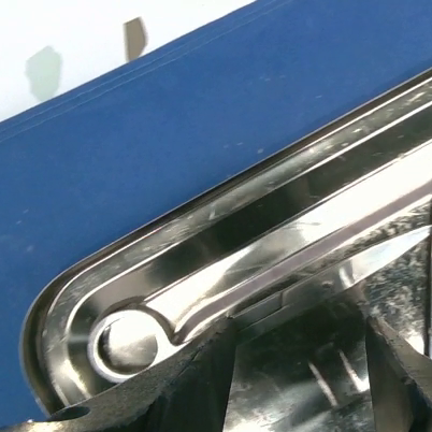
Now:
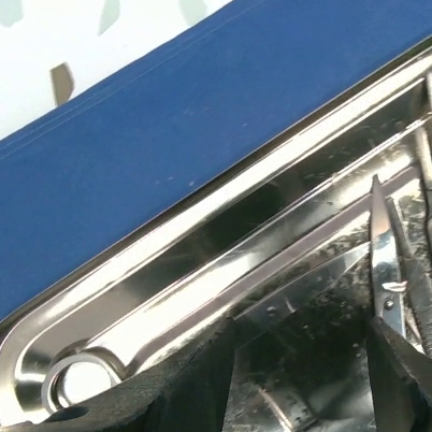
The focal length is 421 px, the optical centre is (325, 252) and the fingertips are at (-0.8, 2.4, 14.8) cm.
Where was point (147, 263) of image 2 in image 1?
[208, 228]
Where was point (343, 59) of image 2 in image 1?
[421, 40]
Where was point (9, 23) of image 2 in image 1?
out of view
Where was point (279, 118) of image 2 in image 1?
[355, 93]
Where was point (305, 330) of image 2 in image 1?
[359, 307]
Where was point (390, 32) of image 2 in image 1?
out of view
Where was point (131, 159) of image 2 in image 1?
[201, 121]
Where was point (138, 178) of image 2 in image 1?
[206, 142]
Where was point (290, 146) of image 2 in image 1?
[362, 123]
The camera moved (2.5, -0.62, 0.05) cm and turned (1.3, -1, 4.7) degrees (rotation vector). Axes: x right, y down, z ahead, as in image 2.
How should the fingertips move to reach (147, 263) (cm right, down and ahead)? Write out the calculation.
In image 1: (208, 228)
Lens distortion: small
With the camera's turn undone = (208, 228) rotated by (-1.3, 1, -4.7) degrees = (215, 247)
Shift in x = 215 - 147 = 68 px
Pixels from centre = 215 - 325 = -110 px
Depth = (focal length · move right - pixels from centre · move ahead) / shift = (421 · 2.5 - (-110) · 0.05) / 68 = (1052.5 - (-5.5)) / 68 = 1058 / 68 = 15.6 cm
Right of the camera = (x - centre x) · depth / focal length = (147 - 325) · 15.6 / 421 = -6.6 cm
Down from the camera = (y - centre y) · depth / focal length = (263 - 252) · 15.6 / 421 = 0.4 cm
From the fingertips = (right, down, depth) - fingertips = (-6.6, 0.4, 15.6) - (-0.8, 2.4, 14.8) = (-5.8, -2.0, 0.8) cm
Would closing now pinch that exact spot? no
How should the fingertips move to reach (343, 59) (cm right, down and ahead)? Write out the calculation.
In image 1: (421, 40)
Lens distortion: small
With the camera's turn undone = (421, 40) rotated by (-1.3, 1, -4.7) degrees = (410, 44)
Shift in x = 410 - 343 = 67 px
Pixels from centre = 410 - 325 = 85 px
Depth = (focal length · move right - pixels from centre · move ahead) / shift = (421 · 2.5 - 85 · 0.05) / 67 = (1052.5 - 4.25) / 67 = 1048.25 / 67 = 15.6 cm
Right of the camera = (x - centre x) · depth / focal length = (343 - 325) · 15.6 / 421 = 0.7 cm
Down from the camera = (y - centre y) · depth / focal length = (59 - 252) · 15.6 / 421 = -7.2 cm
From the fingertips = (right, down, depth) - fingertips = (0.7, -7.2, 15.6) - (-0.8, 2.4, 14.8) = (1.5, -9.6, 0.8) cm
Would closing now pinch that exact spot? no
